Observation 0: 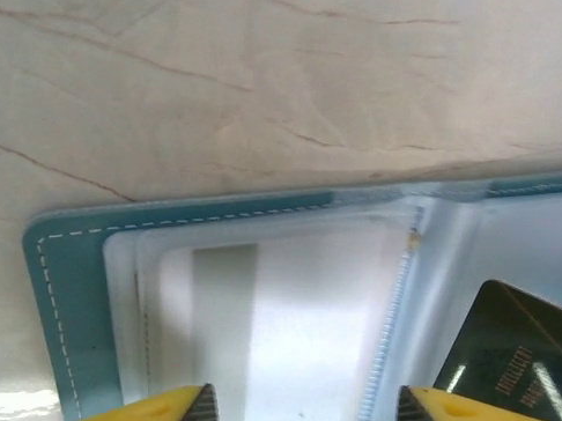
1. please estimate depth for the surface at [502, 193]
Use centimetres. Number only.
11.0
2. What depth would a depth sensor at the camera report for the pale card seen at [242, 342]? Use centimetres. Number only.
9.8
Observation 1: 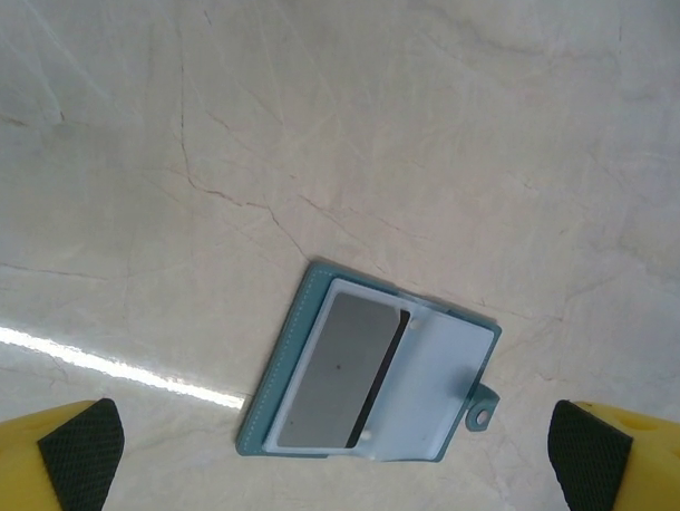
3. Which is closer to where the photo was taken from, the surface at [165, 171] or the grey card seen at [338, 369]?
surface at [165, 171]
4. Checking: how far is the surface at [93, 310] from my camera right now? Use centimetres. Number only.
16.7
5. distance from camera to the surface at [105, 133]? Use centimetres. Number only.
15.4
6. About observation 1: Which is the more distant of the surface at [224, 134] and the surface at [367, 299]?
surface at [367, 299]
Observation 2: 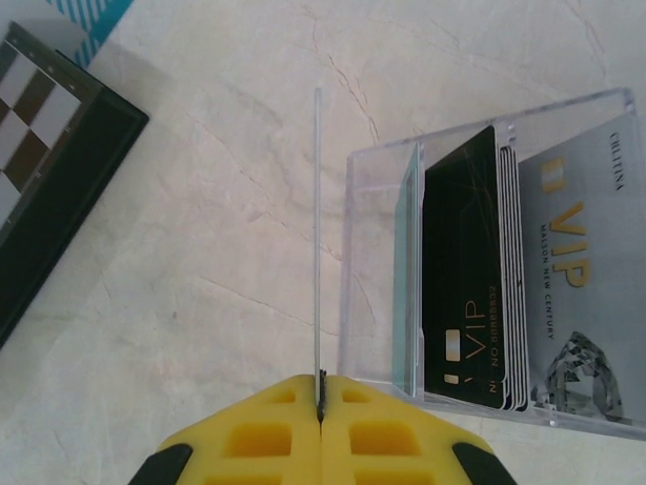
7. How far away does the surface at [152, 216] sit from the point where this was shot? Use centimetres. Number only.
29.1
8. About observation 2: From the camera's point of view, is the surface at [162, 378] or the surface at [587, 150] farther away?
surface at [162, 378]
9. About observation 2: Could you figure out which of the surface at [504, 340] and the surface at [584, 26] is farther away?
surface at [584, 26]
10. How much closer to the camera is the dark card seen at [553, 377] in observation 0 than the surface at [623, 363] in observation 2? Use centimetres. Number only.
2.2
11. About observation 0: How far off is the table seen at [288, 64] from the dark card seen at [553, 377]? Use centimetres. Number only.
8.6
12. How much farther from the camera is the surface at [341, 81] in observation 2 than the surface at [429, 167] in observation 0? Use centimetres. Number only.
14.6
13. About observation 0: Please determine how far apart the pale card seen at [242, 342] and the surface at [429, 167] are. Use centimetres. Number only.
5.9
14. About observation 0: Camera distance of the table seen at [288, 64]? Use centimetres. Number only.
8.4
